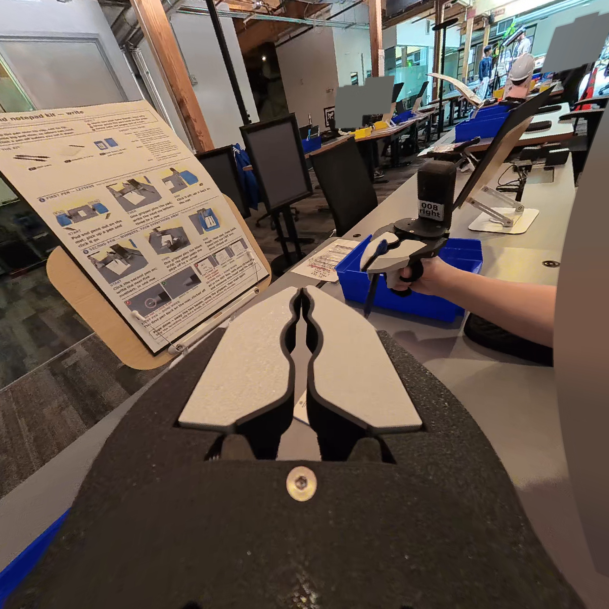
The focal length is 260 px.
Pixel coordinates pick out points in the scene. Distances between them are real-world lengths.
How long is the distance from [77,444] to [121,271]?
1.215ft

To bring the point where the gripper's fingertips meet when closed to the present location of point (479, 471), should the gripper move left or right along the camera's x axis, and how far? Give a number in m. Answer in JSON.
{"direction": "right", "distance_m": 0.039}

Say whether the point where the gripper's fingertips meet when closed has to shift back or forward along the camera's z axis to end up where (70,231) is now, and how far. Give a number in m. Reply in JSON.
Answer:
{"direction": "forward", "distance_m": 0.241}

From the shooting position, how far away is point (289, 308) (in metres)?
0.108

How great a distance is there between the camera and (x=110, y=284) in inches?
16.12

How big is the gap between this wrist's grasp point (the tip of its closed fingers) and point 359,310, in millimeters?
522

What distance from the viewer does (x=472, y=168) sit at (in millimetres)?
1449

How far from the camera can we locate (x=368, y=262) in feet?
1.090

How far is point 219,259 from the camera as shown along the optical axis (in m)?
0.527

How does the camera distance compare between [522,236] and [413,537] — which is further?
[522,236]

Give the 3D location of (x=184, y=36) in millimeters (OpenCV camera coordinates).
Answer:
(-1875, -4183, 3981)

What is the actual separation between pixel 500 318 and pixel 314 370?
1.469 feet

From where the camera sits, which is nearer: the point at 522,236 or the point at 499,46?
the point at 522,236

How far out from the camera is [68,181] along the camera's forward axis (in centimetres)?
40.2

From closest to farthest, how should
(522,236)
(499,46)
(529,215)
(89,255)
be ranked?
(89,255), (522,236), (529,215), (499,46)

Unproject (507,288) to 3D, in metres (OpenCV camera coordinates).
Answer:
(0.314, -0.025, 0.394)

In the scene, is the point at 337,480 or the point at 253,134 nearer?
the point at 337,480

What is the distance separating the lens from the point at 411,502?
0.047m

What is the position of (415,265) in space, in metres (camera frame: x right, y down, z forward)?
(0.153, -0.053, 0.351)

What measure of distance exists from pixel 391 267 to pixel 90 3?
4707 millimetres

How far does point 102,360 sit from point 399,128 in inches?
188.62

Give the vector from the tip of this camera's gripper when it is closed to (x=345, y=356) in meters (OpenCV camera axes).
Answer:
(0.014, 0.025, -0.060)

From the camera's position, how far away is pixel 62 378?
75.80 inches

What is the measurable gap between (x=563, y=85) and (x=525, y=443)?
168.50 inches

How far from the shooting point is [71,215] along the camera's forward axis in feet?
1.281

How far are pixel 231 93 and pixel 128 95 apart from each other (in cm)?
219.4

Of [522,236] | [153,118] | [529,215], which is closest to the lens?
[153,118]
